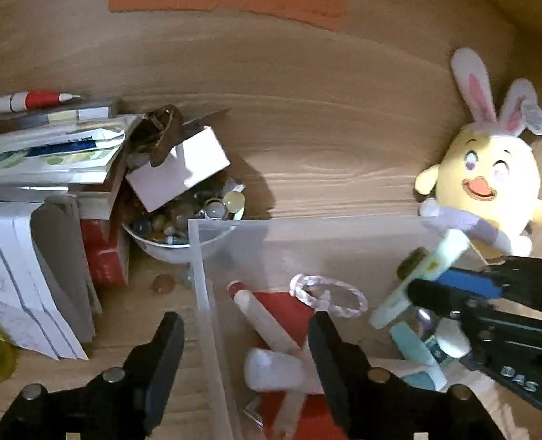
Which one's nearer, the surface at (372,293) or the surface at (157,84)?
surface at (157,84)

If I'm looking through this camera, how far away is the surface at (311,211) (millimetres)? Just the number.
378

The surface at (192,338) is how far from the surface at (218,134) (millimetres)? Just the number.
189

